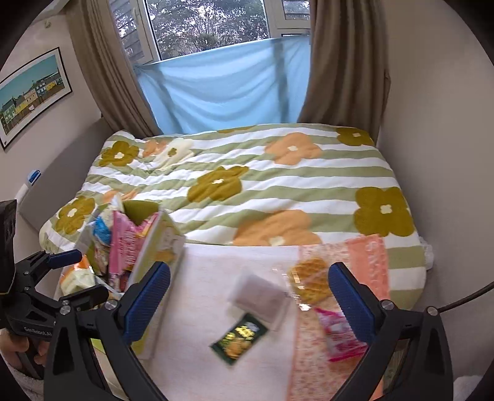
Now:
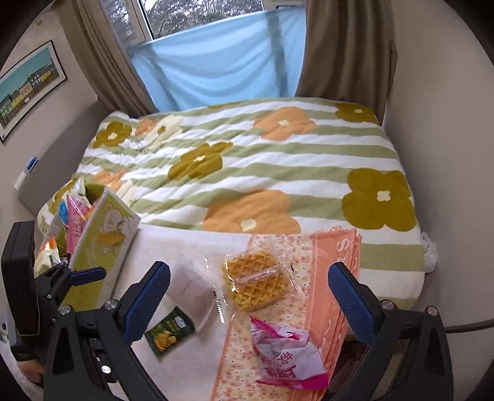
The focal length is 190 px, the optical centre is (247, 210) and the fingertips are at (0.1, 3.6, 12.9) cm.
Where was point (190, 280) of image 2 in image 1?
[262, 287]
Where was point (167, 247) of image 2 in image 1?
[223, 263]
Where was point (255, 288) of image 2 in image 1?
[319, 284]
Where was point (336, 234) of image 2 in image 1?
[364, 239]
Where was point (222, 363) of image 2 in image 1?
[295, 354]
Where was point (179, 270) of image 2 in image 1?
[246, 280]
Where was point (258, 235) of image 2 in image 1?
[305, 246]
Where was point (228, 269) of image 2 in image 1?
[295, 272]
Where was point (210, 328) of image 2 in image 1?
[281, 326]
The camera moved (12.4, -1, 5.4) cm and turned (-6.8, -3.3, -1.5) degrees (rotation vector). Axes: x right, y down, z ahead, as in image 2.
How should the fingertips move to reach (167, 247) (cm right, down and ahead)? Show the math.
Match in image 1: (223, 263)
Lens distortion: too large to triangulate
Estimated depth: about 33.6 cm
Right of the camera: about -15.4 cm
Down from the camera: about 7.2 cm
Offset = (right, down, depth) - fingertips = (-15.4, 7.2, 33.6) - (0.1, 3.6, 12.9) = (-15.5, 3.6, 20.7) cm
Between the fingers? no
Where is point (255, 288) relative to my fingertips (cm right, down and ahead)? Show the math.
Match in image 1: (319, 284)
Lens distortion: too large to triangulate
Estimated depth: about 23.8 cm
Right of the camera: about 1.0 cm
Down from the camera: about 10.4 cm
Offset = (right, down, depth) - fingertips = (1.0, 10.4, 23.8) - (0.1, 3.6, 12.9) = (0.9, 6.8, 10.9) cm
Between the fingers? no
